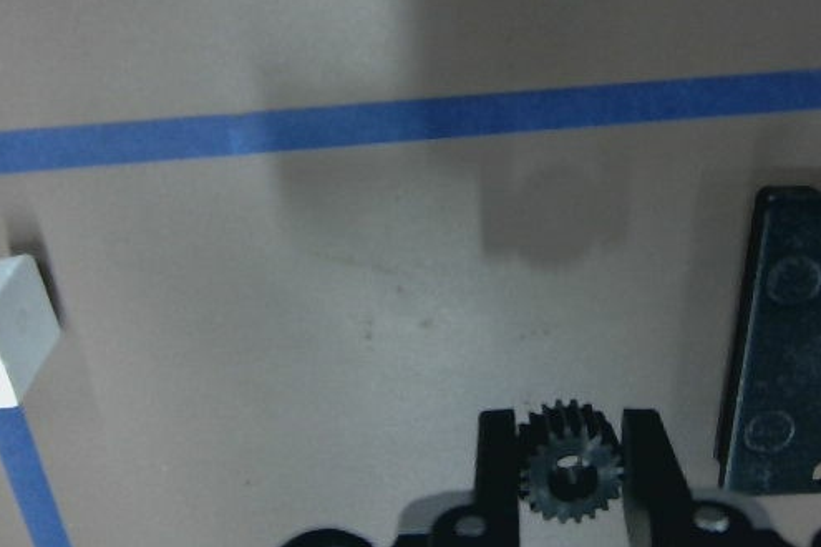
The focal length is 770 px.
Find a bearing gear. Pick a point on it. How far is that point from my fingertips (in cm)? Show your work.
Where the fingertips would meet: at (568, 457), depth ≈ 16.0 cm
Bearing gear: at (573, 453), depth ≈ 14.0 cm
Ahead = object depth - fingertip depth = 14.0 - 16.0 = -2.0 cm
Right of the fingertips ≈ -0.1 cm
Down from the fingertips ≈ -0.8 cm
Total distance = sqrt(ahead^2 + right^2 + down^2) = sqrt((-2.0)^2 + (-0.1)^2 + (-0.8)^2) = 2.2 cm
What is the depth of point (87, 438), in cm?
20.1
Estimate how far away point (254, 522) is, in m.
0.21
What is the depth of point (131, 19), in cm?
16.5
